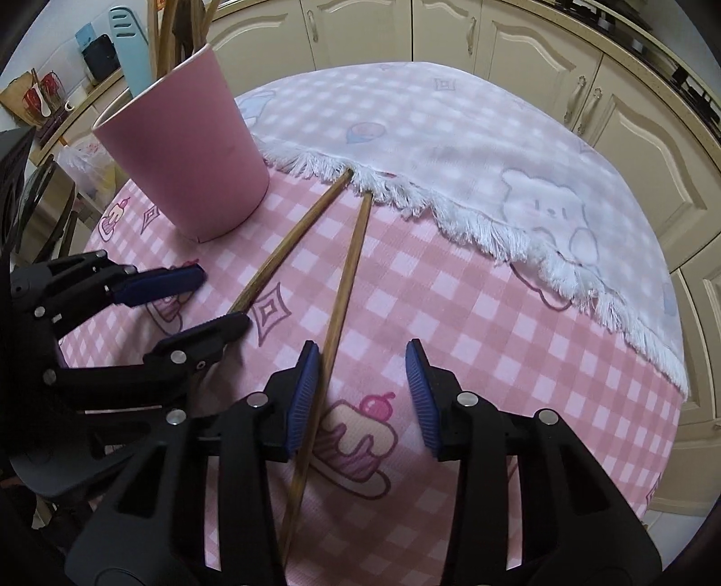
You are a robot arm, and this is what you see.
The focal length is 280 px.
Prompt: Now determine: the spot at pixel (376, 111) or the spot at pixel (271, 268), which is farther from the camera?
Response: the spot at pixel (376, 111)

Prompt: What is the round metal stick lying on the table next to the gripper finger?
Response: The stick by the gripper finger looks like wood or bamboo rather than metal.

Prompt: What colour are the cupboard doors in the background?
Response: Cream

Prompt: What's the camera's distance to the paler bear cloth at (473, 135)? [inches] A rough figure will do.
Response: 7 inches

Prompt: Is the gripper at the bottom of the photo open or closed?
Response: Open

